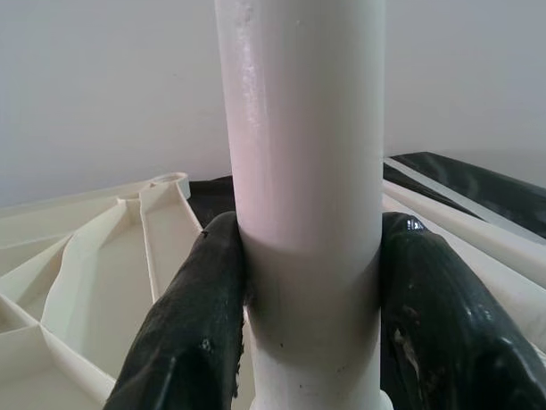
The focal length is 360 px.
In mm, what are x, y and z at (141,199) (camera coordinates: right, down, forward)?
(-164, -7, 452)

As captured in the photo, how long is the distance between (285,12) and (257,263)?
50 millimetres

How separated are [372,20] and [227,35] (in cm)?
2.7

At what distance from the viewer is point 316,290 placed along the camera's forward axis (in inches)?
2.98

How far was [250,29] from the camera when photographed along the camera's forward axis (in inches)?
2.56

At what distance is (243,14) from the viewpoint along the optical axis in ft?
0.21

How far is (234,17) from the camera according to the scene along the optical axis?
2.62 inches

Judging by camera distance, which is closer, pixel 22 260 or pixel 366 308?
pixel 366 308

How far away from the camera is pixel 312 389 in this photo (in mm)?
84

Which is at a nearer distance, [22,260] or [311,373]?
[311,373]

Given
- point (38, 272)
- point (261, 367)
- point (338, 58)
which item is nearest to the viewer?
point (338, 58)

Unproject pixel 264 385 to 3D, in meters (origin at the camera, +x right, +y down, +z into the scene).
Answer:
(-0.002, 0.045, 0.090)

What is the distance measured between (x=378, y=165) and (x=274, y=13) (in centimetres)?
3.6

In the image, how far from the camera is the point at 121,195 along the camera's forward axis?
1.560ft

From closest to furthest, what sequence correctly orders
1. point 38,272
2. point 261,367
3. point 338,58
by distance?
point 338,58, point 261,367, point 38,272

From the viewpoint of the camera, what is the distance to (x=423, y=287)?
6.4cm

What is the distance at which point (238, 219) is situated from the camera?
83mm

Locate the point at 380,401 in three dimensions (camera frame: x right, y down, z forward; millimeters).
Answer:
(28, 51, 94)

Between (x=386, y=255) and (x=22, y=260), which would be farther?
(x=22, y=260)

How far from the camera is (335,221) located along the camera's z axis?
7.2cm

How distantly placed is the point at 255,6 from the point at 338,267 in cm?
5.2
